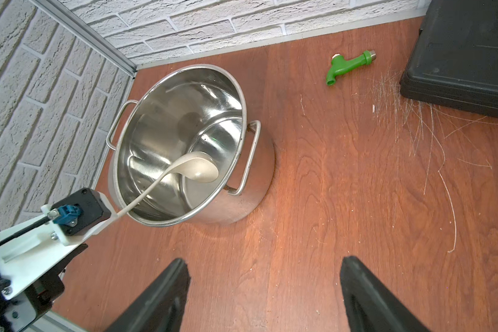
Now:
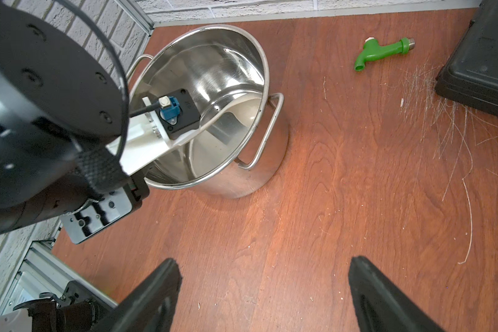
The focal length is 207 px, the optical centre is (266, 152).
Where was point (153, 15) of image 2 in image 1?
[135, 59]
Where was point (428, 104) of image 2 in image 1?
[397, 106]
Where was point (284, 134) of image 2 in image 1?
[270, 153]
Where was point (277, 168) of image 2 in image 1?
[267, 187]
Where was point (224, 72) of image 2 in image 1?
[205, 105]
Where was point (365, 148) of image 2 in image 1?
[347, 156]
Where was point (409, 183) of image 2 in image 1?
[391, 183]
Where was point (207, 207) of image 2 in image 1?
[205, 236]
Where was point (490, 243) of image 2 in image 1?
[473, 227]
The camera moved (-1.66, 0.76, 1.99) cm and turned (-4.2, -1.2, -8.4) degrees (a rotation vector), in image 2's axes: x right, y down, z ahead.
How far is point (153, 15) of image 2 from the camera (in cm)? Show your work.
In image 1: (135, 59)
Lens distortion: small, but non-square pixels can throw off triangulation
Depth ~ 72.4 cm
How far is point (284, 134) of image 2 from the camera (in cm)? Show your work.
In image 1: (270, 153)
Lens distortion: small
Without the rotation = (270, 153) rotated by (4.2, 1.2, 8.4) degrees = (275, 139)
Parallax in x = 275 - 284 = -9 px, too small to triangulate
Depth ~ 39.7 cm
